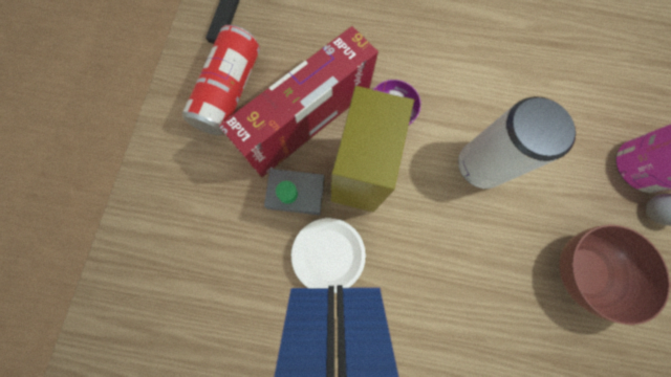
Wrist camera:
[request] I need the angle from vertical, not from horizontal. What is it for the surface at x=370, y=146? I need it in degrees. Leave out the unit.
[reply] 90
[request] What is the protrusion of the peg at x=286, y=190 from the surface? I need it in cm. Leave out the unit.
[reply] 1.8
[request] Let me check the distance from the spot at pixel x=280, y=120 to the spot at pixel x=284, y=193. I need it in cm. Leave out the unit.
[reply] 8.2
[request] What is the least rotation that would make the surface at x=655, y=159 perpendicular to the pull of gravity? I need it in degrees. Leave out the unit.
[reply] 90
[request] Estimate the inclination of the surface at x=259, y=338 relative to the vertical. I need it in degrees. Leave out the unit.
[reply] 90
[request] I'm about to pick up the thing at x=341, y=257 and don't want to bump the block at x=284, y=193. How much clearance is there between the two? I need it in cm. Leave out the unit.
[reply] 0.7
